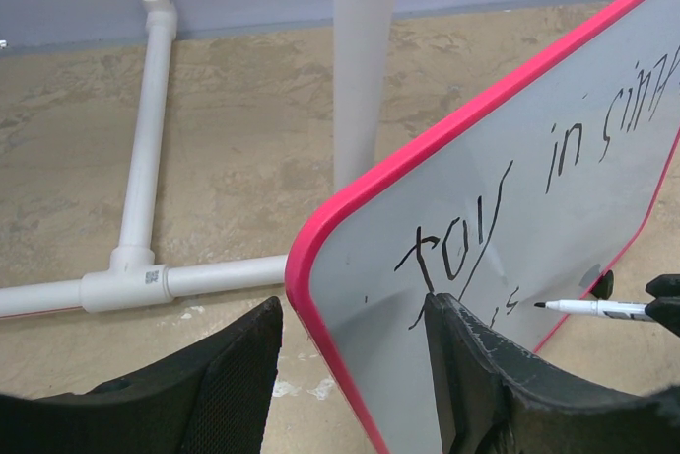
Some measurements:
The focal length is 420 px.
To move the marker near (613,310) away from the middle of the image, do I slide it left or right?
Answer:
Right.
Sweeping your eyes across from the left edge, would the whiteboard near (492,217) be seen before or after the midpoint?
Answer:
After.
